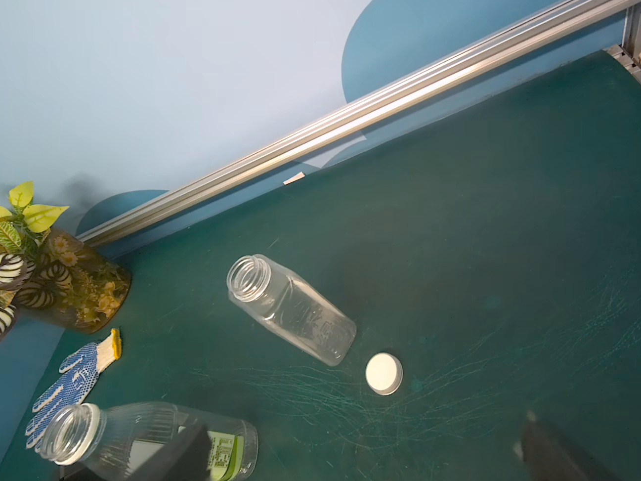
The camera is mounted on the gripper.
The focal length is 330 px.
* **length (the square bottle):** 16.1cm.
